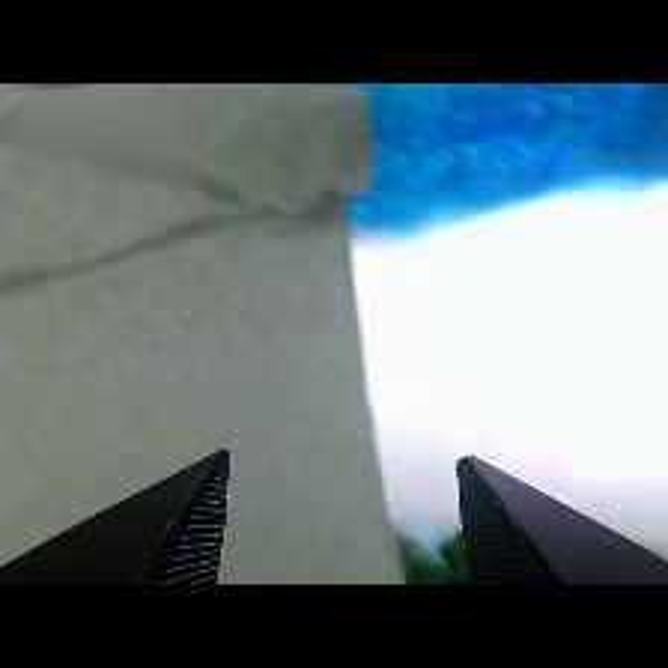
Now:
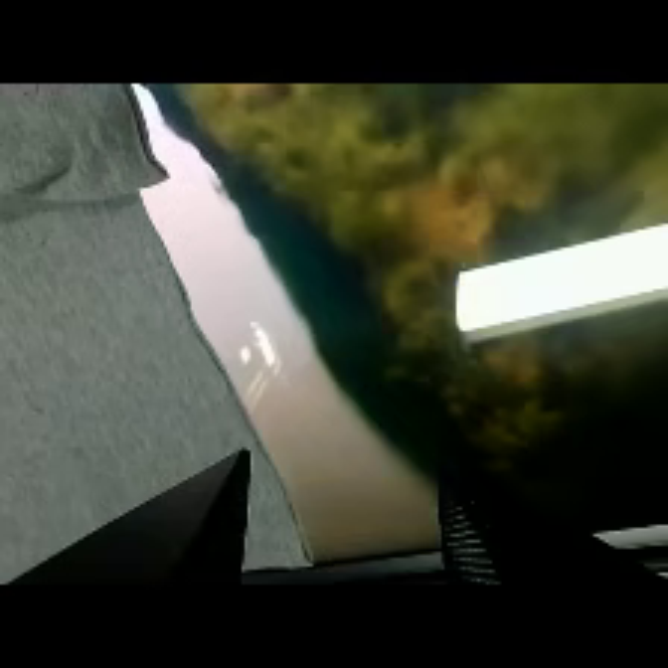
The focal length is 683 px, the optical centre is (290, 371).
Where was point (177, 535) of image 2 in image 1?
on the gripper
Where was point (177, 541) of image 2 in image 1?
on the gripper
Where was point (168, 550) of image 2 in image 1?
on the gripper
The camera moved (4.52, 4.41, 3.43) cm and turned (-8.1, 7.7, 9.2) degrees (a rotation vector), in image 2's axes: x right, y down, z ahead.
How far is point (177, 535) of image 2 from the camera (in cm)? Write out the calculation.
Match in image 1: it moves with the camera, so can't triangulate
Depth ≈ 12.2 cm
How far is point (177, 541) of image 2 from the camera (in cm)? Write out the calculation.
Match in image 1: it moves with the camera, so can't triangulate
Depth ≈ 12.0 cm
